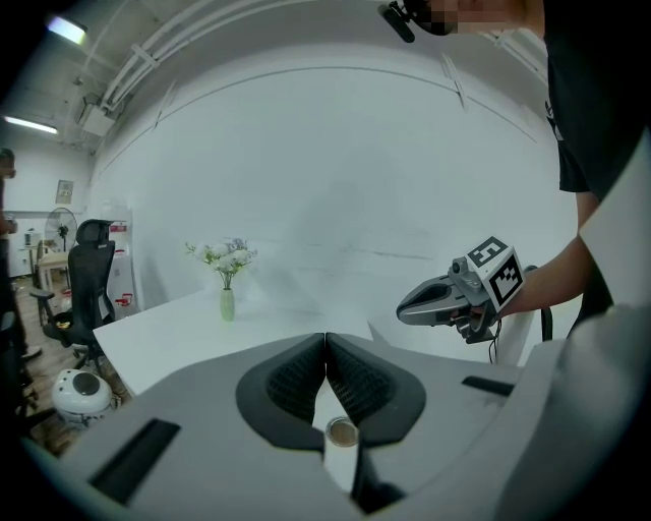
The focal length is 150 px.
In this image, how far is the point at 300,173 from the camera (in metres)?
0.665

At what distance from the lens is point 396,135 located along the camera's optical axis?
1.995ft

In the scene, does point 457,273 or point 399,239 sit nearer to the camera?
point 457,273

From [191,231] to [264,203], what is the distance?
1.731 ft

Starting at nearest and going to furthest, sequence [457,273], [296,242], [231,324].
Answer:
1. [457,273]
2. [231,324]
3. [296,242]

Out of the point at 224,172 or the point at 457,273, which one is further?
the point at 224,172

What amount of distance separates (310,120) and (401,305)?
91.6 centimetres

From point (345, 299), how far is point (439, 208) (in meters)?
0.638

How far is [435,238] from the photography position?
2.099 ft

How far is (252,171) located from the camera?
0.683 meters

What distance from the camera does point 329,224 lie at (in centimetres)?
67.6

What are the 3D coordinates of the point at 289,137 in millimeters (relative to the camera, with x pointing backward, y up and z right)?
(-651, 621, -189)

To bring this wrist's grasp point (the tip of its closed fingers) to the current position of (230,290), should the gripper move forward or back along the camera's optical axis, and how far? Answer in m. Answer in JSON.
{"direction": "forward", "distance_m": 0.423}

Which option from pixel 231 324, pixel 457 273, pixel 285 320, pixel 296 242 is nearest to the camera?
pixel 457 273

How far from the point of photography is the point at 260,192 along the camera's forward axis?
27.14 inches

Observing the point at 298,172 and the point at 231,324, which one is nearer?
the point at 231,324

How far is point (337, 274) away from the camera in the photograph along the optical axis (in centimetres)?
69.3

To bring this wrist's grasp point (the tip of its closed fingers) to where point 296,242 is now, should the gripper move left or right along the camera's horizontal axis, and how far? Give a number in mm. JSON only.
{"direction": "left", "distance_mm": 146}

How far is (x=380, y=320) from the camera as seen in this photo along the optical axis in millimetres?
696

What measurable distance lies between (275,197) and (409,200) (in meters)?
0.630

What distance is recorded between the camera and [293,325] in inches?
23.47

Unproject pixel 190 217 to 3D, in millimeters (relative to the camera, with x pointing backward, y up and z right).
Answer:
(-740, 259, -827)

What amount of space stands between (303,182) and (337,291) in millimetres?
531

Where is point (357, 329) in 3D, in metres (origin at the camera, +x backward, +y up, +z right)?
(-0.619, -0.298, 0.132)

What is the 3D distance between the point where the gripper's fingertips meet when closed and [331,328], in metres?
0.548

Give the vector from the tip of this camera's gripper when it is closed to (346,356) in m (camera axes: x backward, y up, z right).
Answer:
(0.028, -0.004, 0.004)

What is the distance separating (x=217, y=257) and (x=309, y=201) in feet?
1.466
